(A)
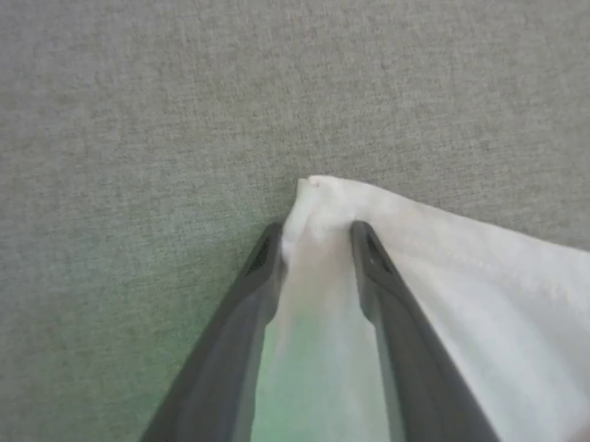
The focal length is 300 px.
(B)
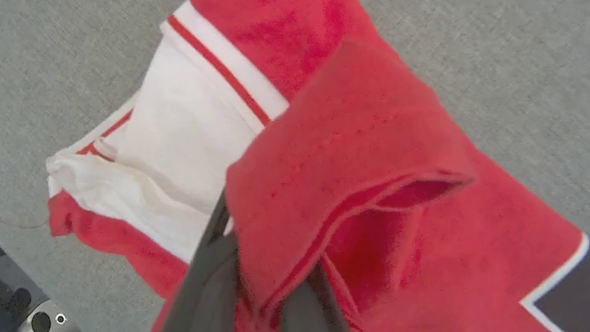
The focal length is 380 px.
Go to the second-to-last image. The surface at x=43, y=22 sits 10 cm from the camera.
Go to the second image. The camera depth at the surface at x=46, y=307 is 43 cm.
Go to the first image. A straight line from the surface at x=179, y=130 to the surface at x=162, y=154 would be 1 cm long.
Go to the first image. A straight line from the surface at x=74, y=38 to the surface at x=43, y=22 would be 1 cm long.
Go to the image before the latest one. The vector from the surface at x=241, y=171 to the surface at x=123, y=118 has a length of 4 cm.
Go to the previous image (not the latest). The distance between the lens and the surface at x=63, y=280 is 10 cm.
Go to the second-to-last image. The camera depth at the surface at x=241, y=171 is 11 cm.
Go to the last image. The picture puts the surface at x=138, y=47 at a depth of 17 cm.
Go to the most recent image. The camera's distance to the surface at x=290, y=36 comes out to 15 cm.
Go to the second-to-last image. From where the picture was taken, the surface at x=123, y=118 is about 10 cm away.
